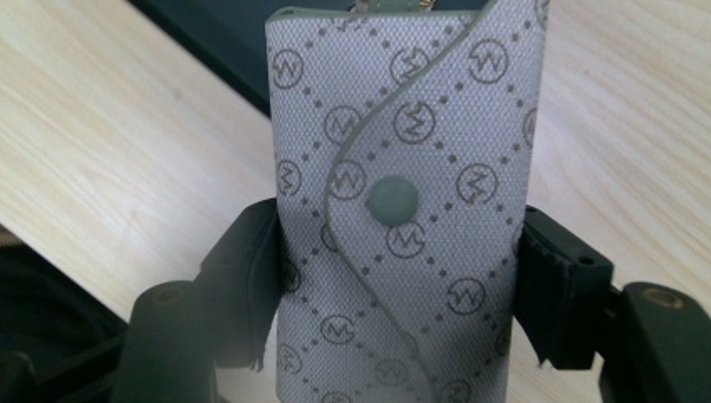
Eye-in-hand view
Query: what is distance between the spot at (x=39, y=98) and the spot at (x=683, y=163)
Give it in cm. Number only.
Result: 37.4
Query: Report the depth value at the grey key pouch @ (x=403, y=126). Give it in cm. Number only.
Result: 7.1
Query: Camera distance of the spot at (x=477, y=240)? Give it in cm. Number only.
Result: 7.6
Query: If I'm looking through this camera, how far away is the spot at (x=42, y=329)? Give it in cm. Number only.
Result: 30.0
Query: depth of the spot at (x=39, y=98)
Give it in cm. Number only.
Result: 22.5
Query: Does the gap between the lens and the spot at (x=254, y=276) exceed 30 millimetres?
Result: Yes
